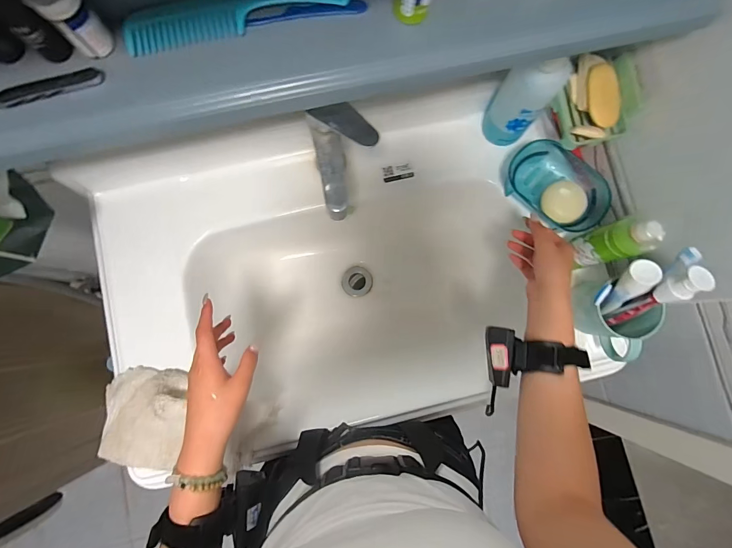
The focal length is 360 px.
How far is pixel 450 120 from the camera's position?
617mm

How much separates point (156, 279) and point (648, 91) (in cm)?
75.3

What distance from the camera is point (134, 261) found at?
0.56 meters

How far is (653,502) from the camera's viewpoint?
1.39 meters

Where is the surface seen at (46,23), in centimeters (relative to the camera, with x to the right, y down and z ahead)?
(-25.9, -20.3, 29.0)

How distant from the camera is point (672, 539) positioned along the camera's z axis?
4.407ft

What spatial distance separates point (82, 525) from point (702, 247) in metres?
1.98

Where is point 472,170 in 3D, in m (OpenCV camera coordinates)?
(0.191, -0.186, 0.640)

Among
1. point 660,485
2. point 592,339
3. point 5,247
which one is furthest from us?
point 660,485

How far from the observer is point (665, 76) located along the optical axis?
449mm

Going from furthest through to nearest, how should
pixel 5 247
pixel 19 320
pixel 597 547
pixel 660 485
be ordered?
pixel 660 485, pixel 19 320, pixel 5 247, pixel 597 547

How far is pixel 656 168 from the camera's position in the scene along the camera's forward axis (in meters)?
0.49

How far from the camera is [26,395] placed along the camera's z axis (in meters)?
0.90

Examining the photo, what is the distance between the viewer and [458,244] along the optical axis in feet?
2.25

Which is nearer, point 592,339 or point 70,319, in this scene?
point 592,339

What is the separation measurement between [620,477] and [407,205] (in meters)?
1.37

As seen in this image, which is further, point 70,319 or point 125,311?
point 70,319

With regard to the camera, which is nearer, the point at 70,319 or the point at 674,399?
the point at 674,399

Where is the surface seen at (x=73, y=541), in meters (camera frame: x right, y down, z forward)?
(-1.083, 0.990, 1.324)

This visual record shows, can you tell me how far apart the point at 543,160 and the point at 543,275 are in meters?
0.23

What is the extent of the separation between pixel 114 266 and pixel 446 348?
0.59 m

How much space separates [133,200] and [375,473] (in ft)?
1.71

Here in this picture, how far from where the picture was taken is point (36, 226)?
0.45 m
